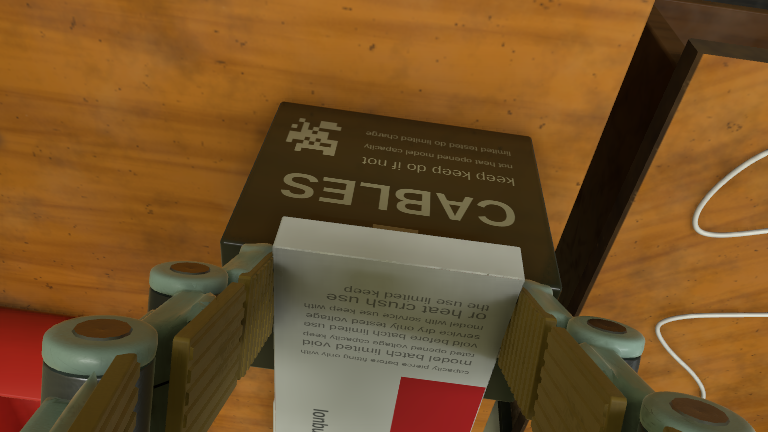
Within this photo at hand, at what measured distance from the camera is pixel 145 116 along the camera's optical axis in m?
0.325

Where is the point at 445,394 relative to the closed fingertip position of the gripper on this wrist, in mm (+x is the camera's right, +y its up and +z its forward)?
(22, -35, 45)

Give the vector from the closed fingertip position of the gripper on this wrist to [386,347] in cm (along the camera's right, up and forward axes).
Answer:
(-0.1, -1.3, 3.0)

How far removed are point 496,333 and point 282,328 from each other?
78mm

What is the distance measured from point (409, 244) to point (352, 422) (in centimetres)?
9.7

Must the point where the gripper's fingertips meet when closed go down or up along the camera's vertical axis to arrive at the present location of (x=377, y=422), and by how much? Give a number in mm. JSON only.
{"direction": "down", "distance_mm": 51}

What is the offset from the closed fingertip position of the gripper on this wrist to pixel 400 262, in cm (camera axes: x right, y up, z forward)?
(0.3, 2.1, 0.3)

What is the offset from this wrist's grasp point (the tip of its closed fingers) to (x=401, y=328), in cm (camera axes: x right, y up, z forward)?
(0.4, -0.4, 2.2)

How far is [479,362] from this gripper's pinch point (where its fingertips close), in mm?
49

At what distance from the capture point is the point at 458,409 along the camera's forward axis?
24.8 cm

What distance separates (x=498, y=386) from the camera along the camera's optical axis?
10.55 inches

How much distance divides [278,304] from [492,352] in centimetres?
8.0

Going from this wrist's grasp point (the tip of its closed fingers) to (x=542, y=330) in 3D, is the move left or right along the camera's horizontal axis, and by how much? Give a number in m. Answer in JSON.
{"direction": "right", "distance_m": 0.044}

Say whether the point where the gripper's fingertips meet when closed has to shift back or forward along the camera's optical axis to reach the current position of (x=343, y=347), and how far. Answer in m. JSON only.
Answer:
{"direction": "forward", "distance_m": 0.032}

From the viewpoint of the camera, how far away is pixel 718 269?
16.49 inches

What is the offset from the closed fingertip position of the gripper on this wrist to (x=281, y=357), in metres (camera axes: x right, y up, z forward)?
(-0.042, -0.018, 0.038)

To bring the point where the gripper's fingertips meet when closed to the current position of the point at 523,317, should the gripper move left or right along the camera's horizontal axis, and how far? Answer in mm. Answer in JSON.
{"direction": "right", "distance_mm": 43}

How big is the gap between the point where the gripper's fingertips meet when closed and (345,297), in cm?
2.3

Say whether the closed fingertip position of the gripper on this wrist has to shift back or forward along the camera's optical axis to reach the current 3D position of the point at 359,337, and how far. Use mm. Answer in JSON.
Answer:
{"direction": "forward", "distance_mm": 27}

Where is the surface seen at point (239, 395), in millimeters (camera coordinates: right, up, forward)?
(-113, -141, 480)
